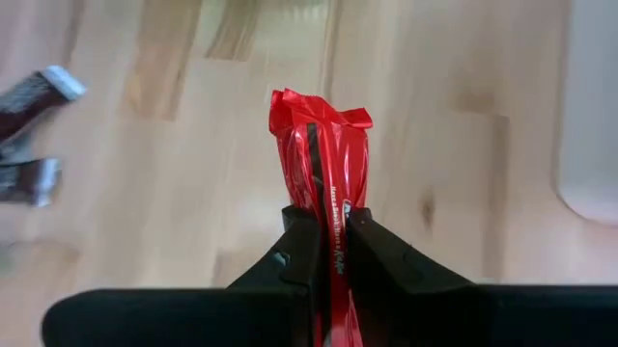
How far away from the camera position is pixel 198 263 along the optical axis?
0.640 ft

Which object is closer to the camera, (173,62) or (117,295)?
(117,295)

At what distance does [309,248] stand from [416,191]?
0.14 m

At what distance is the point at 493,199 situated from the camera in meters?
0.19

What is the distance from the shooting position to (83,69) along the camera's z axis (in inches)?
8.67

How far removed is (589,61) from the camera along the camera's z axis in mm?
190

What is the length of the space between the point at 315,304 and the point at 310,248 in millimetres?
13

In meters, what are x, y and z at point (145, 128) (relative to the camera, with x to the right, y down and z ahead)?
(-0.109, -0.028, 0.211)

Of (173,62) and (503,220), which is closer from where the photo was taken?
(503,220)

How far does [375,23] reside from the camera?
0.706 ft

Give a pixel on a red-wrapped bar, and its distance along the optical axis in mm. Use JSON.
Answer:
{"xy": [322, 153], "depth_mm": 97}

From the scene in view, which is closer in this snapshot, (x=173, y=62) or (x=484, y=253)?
(x=484, y=253)

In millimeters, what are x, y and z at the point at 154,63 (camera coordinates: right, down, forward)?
(-107, -75, 218)

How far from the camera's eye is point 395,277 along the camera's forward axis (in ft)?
0.20

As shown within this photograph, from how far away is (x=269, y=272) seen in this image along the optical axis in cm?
6.3

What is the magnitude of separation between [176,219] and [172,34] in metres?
0.13

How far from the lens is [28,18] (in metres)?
0.23

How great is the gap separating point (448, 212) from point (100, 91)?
24.5 cm
